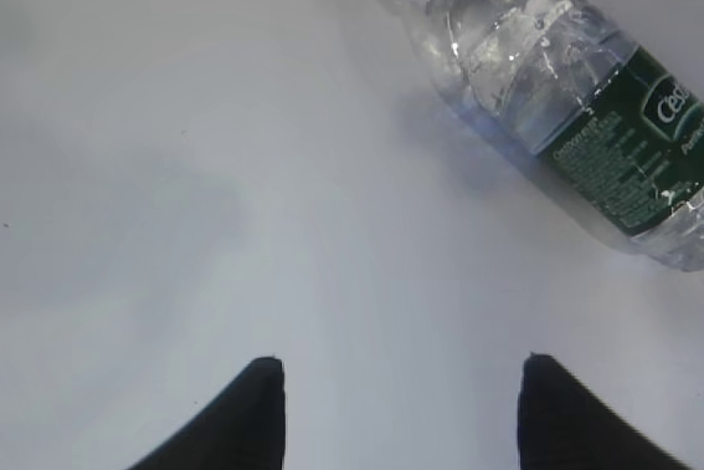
> Does the end effector need a leftward or rightward shift to align with the bottle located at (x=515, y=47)?
I'm going with right.
> What's the remaining forward stroke to the bottle? (in m)
About 0.155 m, forward only.
